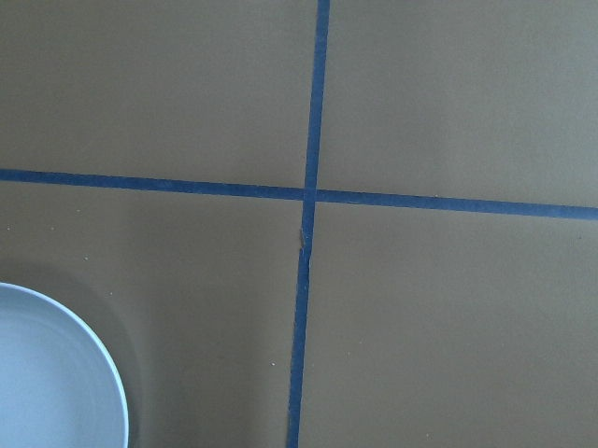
Prompt: Guess how far the surface at column 386, row 241 is from the lens.
Response: 14.3 inches

Prompt: What's the distance from my viewpoint to the surface at column 428, row 351?
Response: 14.2 inches

Prompt: Along the viewing direction, how far away is the surface at column 345, row 420?
Response: 14.1 inches

Prompt: i need the depth for the surface at column 286, row 54
Response: 14.5 inches

Prompt: Find the distance between the surface at column 309, row 81 and the camera.
Response: 14.5 inches

Prompt: Compute the norm of the vector from the surface at column 461, row 179 to the surface at column 428, row 351.
Response: 5.8 inches

Prompt: Between the surface at column 386, row 241 and the surface at column 345, row 420, what's the distance?
Response: 6.0 inches

